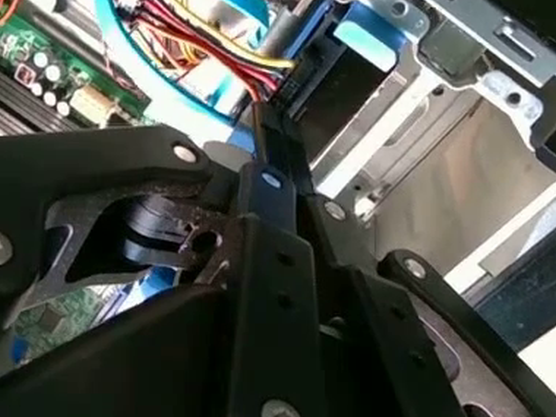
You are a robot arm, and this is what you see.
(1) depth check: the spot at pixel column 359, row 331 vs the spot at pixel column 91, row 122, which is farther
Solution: The spot at pixel column 91, row 122 sits farther back.
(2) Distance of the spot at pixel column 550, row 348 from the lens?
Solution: 0.372 m, roughly.
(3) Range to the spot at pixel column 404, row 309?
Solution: 0.100 m or so.
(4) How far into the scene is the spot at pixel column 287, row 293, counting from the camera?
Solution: The spot at pixel column 287, row 293 sits about 0.088 m away.
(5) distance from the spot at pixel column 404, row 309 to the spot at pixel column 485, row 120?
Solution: That's roughly 0.191 m.
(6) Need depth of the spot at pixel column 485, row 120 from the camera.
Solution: About 0.267 m from the camera.
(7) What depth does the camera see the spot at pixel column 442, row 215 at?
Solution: The camera is 0.246 m from the spot at pixel column 442, row 215.
